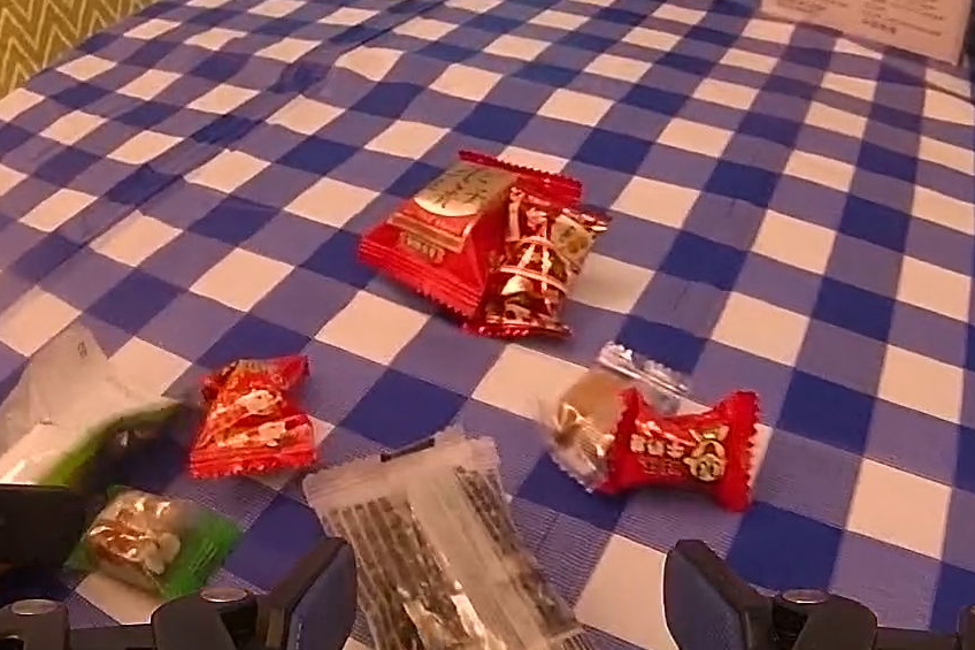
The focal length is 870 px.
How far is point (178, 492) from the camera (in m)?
0.22
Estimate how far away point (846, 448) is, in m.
0.23
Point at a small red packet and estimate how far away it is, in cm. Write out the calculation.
Location: (698, 450)
Opposite edges: (615, 432), (751, 452)
Span in pixels = sqrt((751 - 615)**2 + (452 - 432)**2) = 137 px
Real span ~ 3.5 cm
Distance from the camera = focal length * real span / span in pixels = 870 * 3.5 / 137 = 22.2 cm
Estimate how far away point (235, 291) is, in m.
0.28
